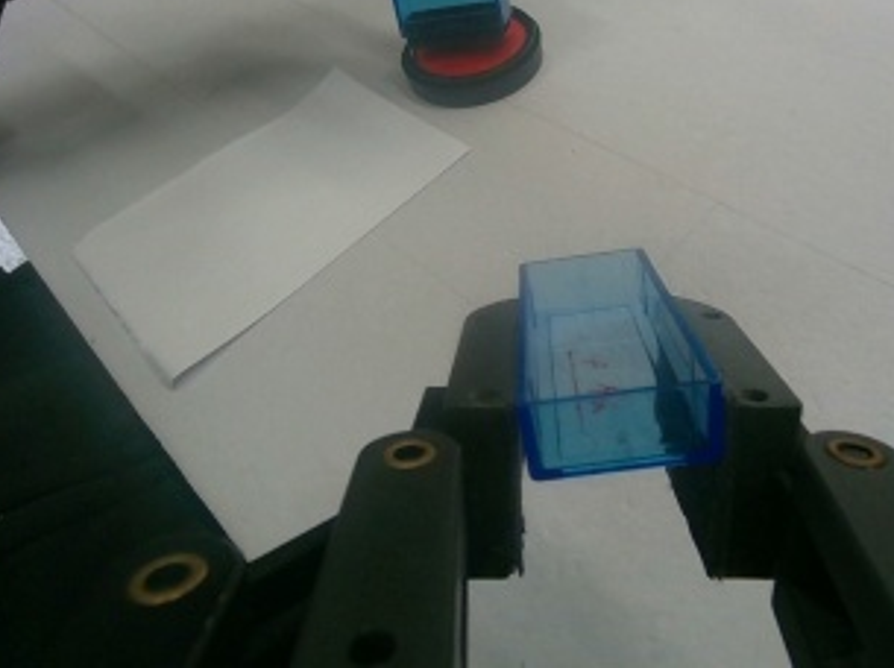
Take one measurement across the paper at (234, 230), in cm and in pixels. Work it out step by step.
Actual size ≈ 14.9 cm
Edge pixels: (121, 315), (399, 110)
Apparent size = √((399 − 121)² + (315 − 110)²) = 345 px
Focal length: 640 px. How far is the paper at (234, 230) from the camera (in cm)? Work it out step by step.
Depth = focal length × actual size / apparent size = 640 × 14.9 / 345 = 27.6 cm
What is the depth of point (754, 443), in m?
0.074
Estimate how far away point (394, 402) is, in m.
0.212
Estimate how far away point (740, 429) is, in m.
0.073
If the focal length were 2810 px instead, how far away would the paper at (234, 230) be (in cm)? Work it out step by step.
Depth = focal length × actual size / apparent size = 2810 × 14.9 / 345 = 121.4 cm
